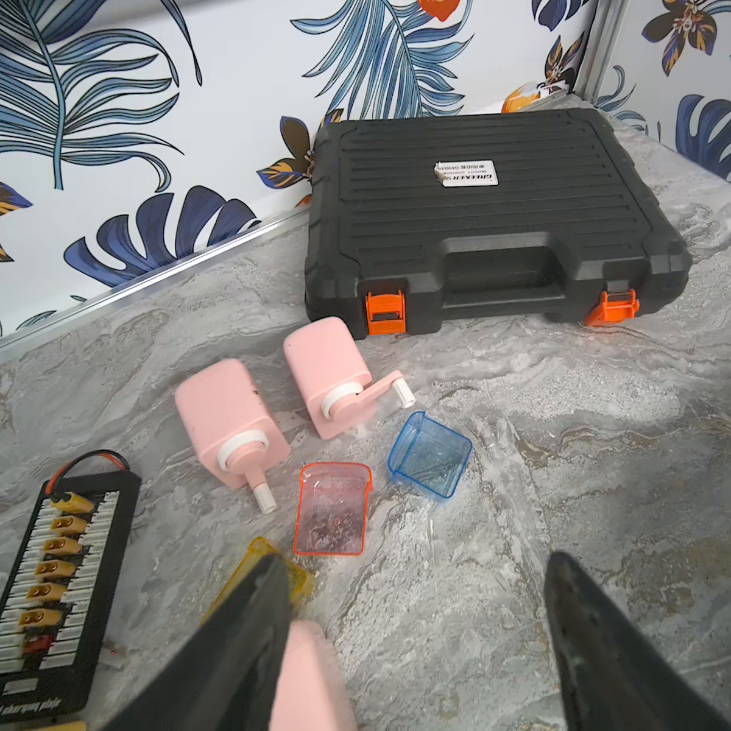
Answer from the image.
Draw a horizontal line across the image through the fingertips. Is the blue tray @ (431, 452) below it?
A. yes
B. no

B.

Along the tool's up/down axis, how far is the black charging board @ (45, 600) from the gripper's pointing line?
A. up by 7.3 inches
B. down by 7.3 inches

B.

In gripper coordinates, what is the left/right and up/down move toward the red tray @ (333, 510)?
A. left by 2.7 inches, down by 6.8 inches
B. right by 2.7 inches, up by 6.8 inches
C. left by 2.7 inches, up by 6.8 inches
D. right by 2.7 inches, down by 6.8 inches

A.

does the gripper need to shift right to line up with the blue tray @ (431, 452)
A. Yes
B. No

A.

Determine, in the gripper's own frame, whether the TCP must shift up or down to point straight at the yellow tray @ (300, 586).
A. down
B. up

A.

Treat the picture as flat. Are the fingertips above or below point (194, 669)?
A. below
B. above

B.

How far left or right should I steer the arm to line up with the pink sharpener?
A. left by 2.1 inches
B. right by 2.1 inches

A.

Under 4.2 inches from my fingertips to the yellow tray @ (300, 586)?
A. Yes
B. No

B.

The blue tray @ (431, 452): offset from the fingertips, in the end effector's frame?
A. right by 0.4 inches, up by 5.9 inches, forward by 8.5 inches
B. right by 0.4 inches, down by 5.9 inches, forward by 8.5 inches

B.

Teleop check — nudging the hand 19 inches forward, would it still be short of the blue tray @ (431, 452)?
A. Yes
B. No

B.

